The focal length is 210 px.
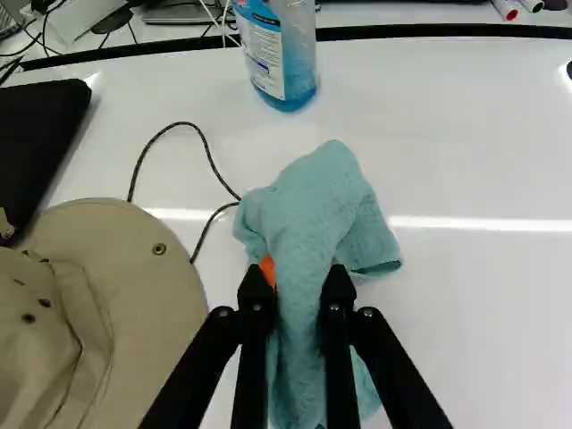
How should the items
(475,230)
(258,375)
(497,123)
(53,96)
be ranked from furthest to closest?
1. (53,96)
2. (497,123)
3. (475,230)
4. (258,375)

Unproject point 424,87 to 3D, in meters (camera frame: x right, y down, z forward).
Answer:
(0.179, -0.184, 0.287)

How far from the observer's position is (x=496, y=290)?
18.7 cm

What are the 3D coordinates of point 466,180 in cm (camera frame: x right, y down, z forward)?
(18.9, -4.5, 23.0)

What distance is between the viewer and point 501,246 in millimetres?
201

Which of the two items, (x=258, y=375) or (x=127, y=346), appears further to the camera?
(x=127, y=346)

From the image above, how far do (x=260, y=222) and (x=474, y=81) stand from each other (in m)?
0.363

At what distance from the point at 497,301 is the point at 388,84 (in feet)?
0.944

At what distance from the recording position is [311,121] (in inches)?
10.98

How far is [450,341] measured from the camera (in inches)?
6.85

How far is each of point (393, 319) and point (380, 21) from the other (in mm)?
452

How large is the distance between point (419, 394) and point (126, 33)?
25.04 inches

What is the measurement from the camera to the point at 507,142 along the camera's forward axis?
245mm

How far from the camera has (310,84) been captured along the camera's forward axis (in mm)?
266

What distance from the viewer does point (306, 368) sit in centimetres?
10.7

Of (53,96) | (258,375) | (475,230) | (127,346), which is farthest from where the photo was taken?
(53,96)

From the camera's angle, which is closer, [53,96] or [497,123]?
[497,123]

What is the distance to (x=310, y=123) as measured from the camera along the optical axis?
277 millimetres

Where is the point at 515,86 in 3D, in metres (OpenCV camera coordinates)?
(0.301, -0.185, 0.277)

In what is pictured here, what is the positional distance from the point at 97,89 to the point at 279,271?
45.9 cm

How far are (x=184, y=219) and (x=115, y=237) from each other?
74 millimetres

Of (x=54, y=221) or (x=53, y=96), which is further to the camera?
(x=53, y=96)

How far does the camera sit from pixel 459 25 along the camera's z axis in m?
0.331
